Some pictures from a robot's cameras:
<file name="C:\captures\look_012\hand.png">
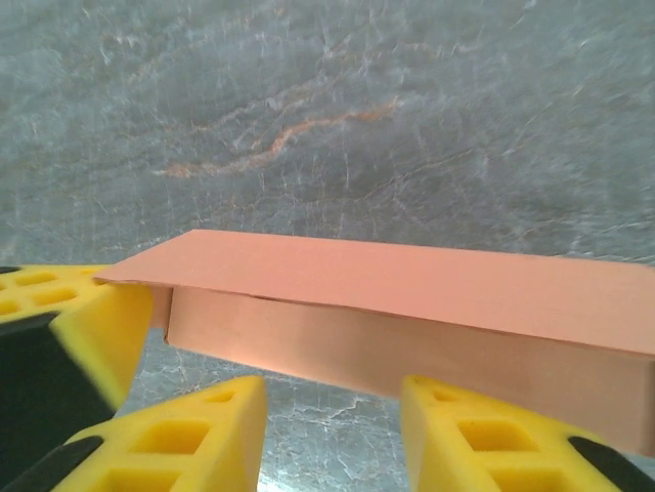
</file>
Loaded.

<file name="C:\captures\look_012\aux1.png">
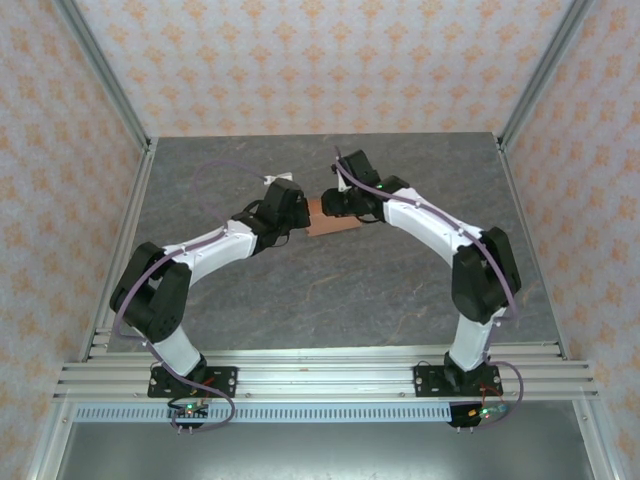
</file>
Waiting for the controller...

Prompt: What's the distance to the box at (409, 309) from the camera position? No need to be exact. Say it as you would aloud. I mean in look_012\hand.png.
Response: nine centimetres

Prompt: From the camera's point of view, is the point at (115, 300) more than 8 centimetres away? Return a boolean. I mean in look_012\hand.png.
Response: true

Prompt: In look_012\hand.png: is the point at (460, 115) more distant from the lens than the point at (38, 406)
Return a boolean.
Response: true

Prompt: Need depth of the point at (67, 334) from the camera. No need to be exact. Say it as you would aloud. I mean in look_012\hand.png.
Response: ten centimetres

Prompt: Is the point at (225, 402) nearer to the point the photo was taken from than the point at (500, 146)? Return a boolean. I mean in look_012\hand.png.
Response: true

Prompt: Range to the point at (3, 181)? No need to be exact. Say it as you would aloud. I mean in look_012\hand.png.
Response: thirty-three centimetres

